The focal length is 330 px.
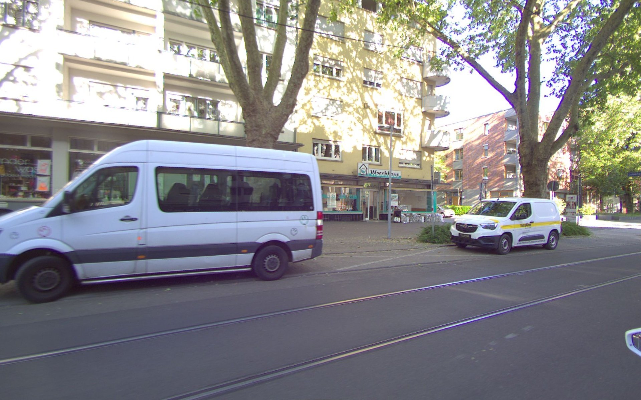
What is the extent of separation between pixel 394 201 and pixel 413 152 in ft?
14.5

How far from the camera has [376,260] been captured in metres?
8.53

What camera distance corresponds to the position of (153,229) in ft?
18.5

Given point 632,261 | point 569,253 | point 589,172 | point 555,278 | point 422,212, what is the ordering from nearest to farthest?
point 555,278 < point 632,261 < point 569,253 < point 422,212 < point 589,172

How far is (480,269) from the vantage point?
24.5 ft

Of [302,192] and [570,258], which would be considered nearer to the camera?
[302,192]

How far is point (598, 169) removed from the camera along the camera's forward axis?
43109mm

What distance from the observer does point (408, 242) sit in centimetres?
1171

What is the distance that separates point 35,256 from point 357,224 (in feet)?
49.5

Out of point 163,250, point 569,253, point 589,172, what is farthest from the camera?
point 589,172

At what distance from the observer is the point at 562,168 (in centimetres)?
4737

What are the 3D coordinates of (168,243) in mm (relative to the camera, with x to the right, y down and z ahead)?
(-2705, 699, 5750)

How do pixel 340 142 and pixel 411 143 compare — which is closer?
pixel 340 142

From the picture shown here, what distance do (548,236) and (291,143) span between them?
13.5 metres

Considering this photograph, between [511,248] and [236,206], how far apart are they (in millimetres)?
9534

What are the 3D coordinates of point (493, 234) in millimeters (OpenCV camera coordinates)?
(5376, 977, 10338)

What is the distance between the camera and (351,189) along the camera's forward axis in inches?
1099

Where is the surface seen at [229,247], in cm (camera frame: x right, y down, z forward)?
(-174, 82, 616)

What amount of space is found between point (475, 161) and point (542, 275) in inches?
1755

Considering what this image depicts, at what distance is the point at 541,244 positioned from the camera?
12.2 meters

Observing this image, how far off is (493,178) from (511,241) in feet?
126

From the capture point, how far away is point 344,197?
27.7 metres

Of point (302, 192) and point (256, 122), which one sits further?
point (256, 122)
